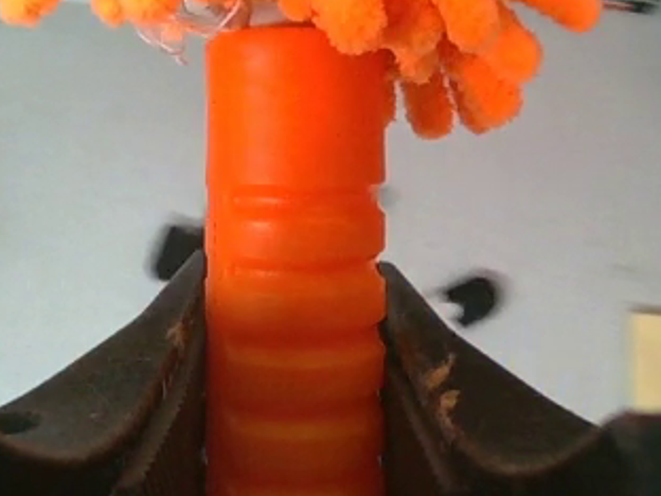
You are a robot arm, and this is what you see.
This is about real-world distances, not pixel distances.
Pixel column 452, row 291 and pixel column 649, row 196 sit about 14.7 cm from each other.
Pixel column 143, row 196 sits 56.9 cm from the camera.
Along the camera's viewing axis, pixel column 51, row 157 is 57.9 cm out.
The photo places pixel column 452, row 291 at a depth of 52.9 cm.
